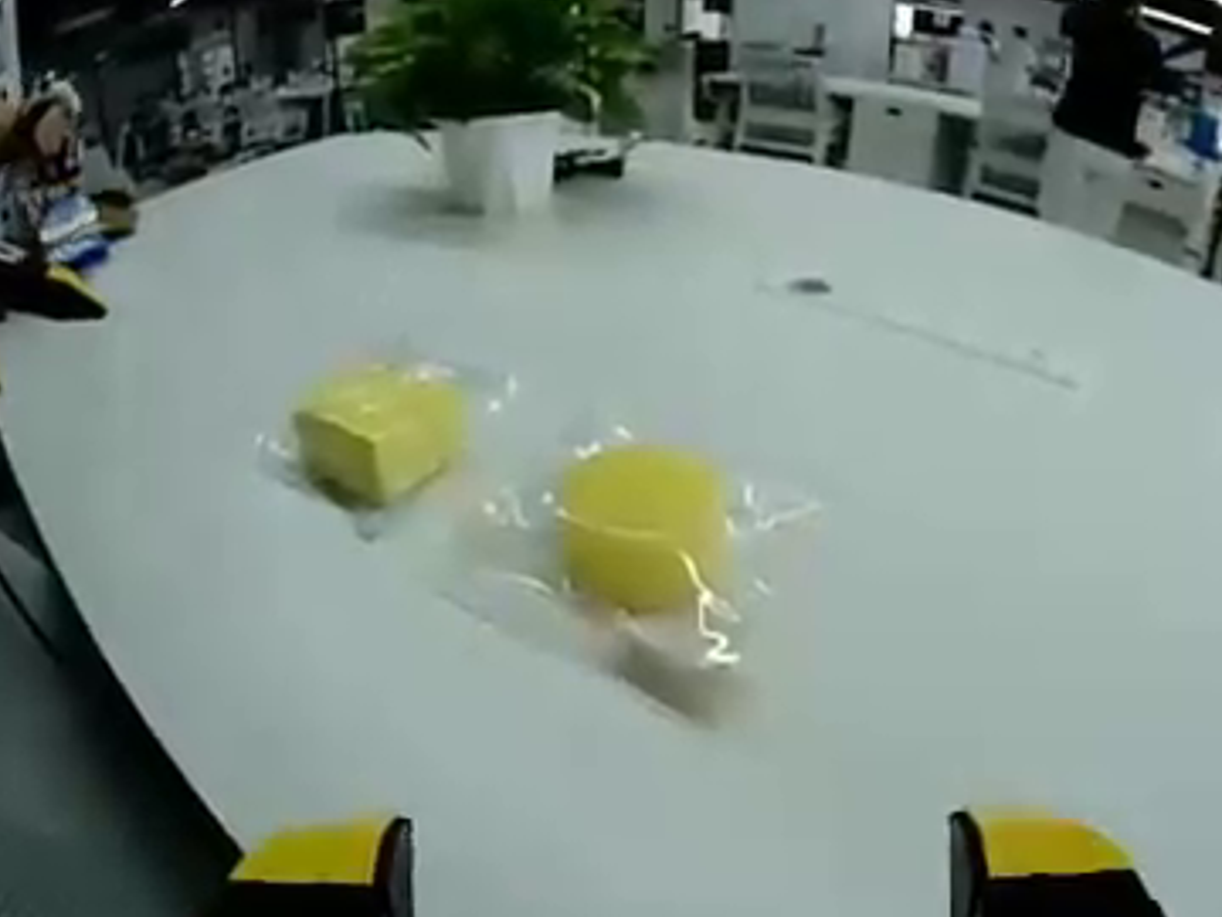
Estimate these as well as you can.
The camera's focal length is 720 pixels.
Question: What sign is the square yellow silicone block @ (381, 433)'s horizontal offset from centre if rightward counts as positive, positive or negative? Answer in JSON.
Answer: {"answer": "negative"}

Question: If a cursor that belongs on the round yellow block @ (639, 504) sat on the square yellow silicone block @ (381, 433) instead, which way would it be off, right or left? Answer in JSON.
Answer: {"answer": "left"}

